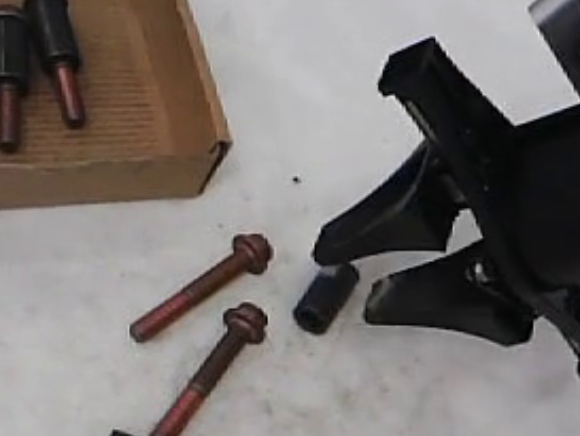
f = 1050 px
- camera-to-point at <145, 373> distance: 431 mm
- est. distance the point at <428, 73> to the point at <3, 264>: 198 mm
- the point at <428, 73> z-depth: 350 mm
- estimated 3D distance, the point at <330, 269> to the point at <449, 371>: 73 mm
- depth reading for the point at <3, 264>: 439 mm
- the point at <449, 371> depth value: 479 mm
